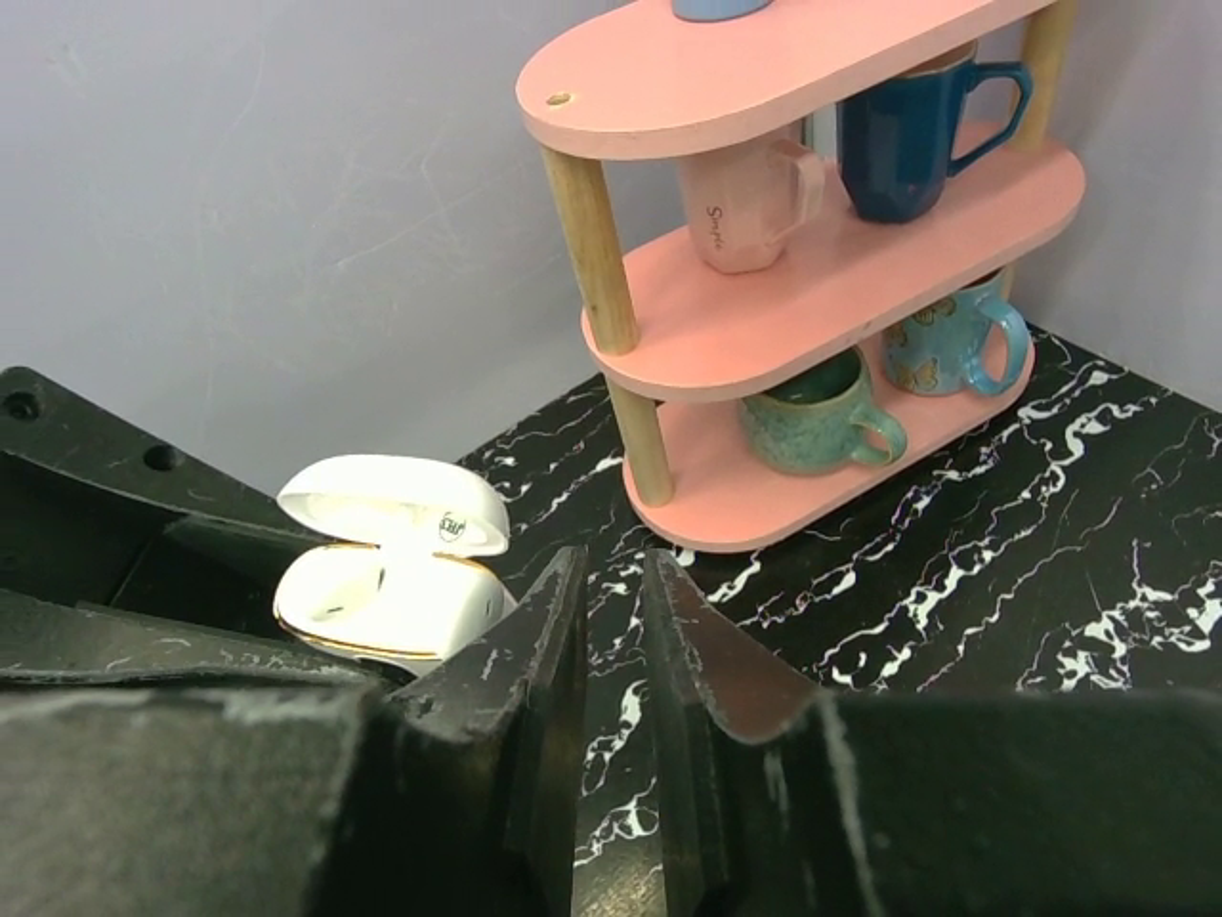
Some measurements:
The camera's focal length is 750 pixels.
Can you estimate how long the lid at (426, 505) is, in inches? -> about 2.0 in
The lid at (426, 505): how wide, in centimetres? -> about 1.9 cm
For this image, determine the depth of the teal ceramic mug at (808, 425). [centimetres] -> about 55.6 cm
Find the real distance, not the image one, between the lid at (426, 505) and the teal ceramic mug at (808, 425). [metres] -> about 0.440 m
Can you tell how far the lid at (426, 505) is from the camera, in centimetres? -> about 15.7 cm
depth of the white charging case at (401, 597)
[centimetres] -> about 15.5 cm
